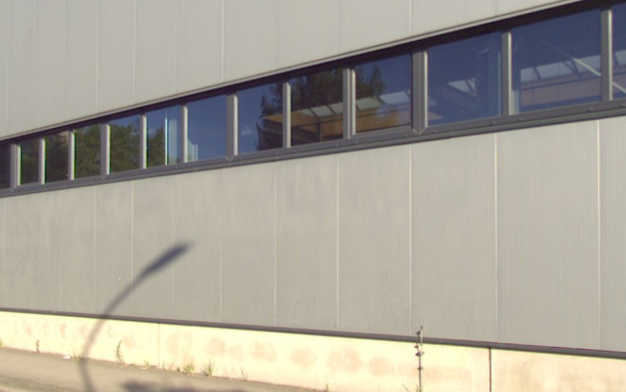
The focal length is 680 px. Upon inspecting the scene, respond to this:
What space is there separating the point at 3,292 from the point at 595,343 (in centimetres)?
1084

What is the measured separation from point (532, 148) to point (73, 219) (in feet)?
26.0

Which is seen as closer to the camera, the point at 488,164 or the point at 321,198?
the point at 488,164

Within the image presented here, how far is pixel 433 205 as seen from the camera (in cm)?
803

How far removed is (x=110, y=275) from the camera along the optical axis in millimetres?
11115

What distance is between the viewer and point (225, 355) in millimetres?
9573

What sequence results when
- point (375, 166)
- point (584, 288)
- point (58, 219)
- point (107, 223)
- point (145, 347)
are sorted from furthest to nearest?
point (58, 219) → point (107, 223) → point (145, 347) → point (375, 166) → point (584, 288)

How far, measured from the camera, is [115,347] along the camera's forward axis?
11.0 meters

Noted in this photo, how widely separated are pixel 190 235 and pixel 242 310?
1.47m

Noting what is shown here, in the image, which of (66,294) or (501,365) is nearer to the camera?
(501,365)

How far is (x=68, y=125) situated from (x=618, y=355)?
9.51 meters

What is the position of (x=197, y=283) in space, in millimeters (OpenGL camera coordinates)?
(-1731, -1266, -9987)

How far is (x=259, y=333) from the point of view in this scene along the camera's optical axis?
30.5ft

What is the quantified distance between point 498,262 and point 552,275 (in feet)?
1.82

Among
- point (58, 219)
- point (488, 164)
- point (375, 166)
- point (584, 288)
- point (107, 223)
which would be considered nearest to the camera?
point (584, 288)

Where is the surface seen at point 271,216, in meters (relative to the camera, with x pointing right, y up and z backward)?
(-0.58, -0.28, -9.30)

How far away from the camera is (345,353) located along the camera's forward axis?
27.9 ft

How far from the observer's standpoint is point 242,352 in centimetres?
946

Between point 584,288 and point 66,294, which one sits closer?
point 584,288

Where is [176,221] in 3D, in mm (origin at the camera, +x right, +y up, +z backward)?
(-2110, -373, -10330)

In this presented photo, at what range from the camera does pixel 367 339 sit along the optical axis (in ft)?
27.4

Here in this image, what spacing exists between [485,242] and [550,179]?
0.90 meters

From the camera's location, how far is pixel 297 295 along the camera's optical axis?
29.4 feet
